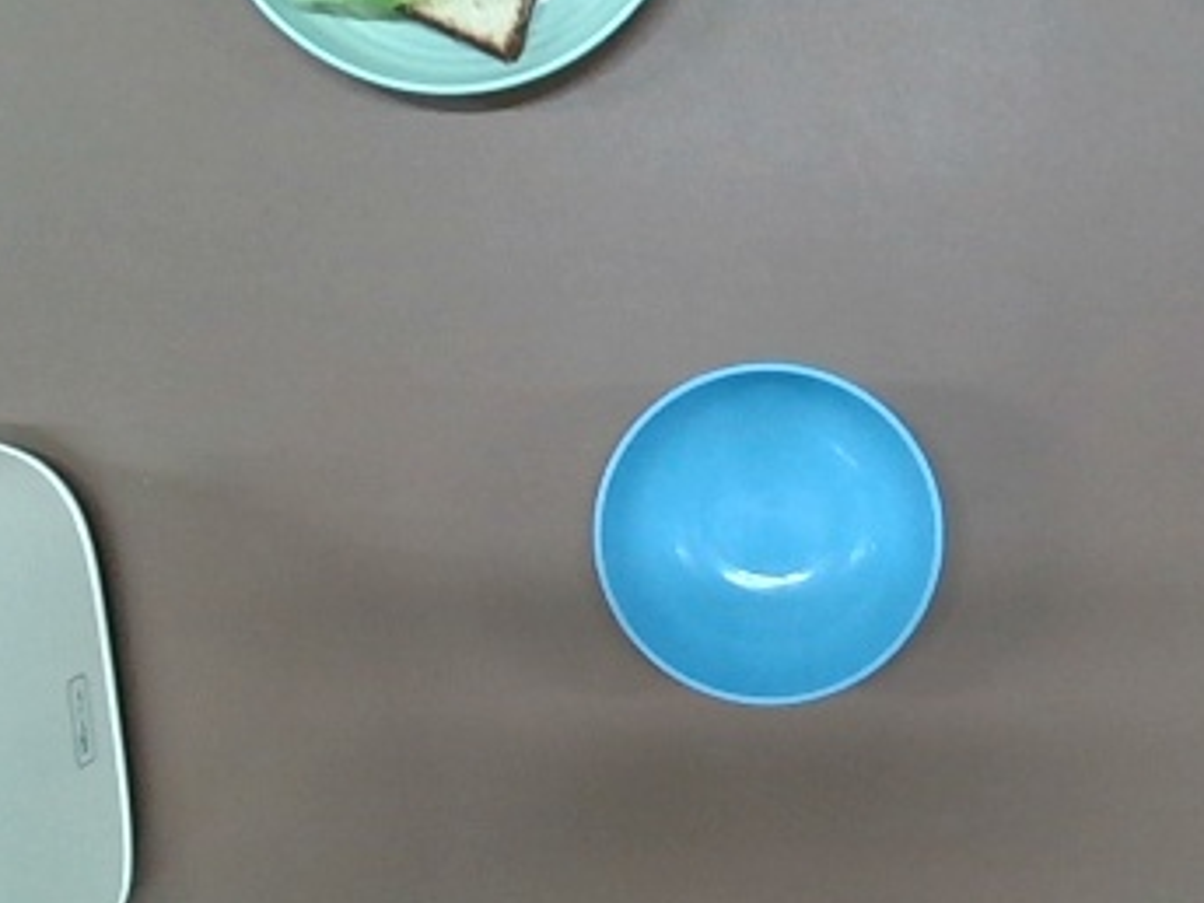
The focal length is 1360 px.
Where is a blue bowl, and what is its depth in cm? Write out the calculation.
Location: (764, 540)
Edge pixels: (596, 533), (943, 533)
Size in pixels = 943 - 596 = 347 px
Physical size ≈ 13.6 cm
Distance = focal length · physical size / size in pixels = 1360 · 13.6 / 347 = 53.3 cm
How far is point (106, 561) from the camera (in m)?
0.59
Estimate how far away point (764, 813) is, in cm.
59.3
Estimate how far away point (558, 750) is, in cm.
59.2
